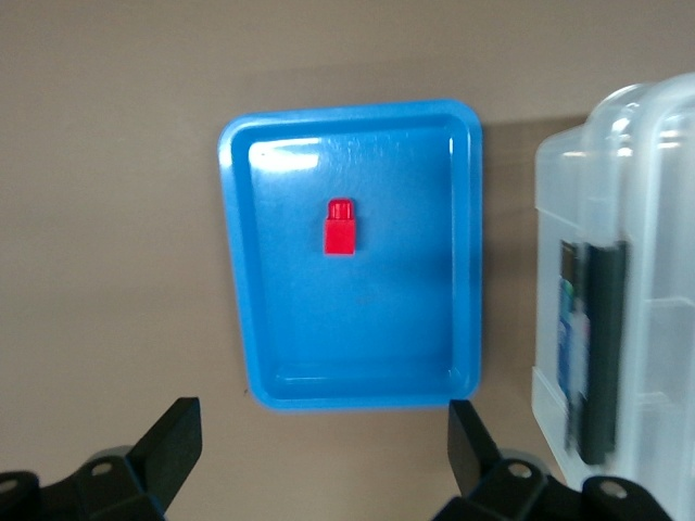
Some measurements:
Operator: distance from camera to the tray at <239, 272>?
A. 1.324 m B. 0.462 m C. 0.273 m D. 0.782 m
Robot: B. 0.462 m
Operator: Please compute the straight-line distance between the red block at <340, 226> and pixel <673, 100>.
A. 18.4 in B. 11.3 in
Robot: B. 11.3 in
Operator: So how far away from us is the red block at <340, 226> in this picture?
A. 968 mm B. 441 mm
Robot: B. 441 mm
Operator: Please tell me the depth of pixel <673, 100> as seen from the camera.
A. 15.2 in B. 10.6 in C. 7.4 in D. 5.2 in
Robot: B. 10.6 in
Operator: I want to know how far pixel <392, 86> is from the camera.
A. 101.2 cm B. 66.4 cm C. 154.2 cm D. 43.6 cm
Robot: D. 43.6 cm
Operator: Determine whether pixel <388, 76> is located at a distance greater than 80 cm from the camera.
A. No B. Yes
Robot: A. No
